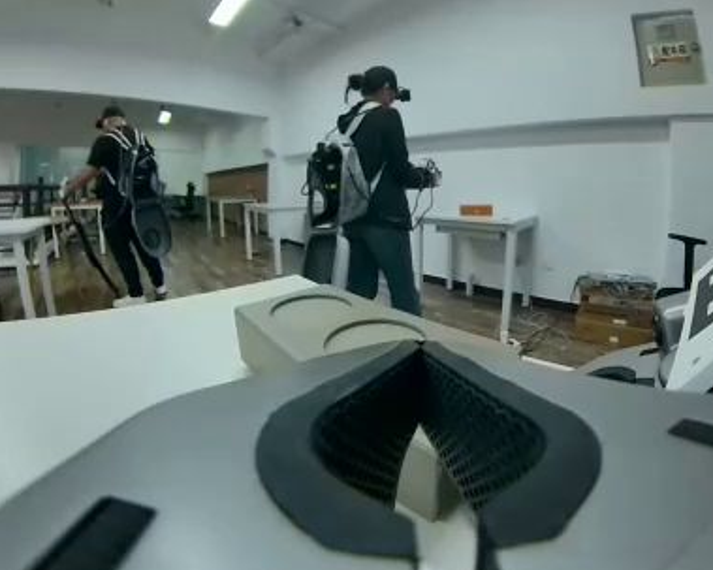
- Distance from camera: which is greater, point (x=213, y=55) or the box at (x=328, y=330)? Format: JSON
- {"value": "point (x=213, y=55)"}
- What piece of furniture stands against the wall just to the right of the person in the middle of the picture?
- A table
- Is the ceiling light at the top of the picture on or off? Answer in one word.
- On
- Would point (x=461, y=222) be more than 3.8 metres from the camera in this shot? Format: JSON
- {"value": false}
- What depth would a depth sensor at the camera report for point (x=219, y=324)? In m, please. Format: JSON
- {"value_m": 0.41}
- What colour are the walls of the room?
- White
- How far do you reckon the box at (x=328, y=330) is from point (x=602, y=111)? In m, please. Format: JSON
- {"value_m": 2.17}
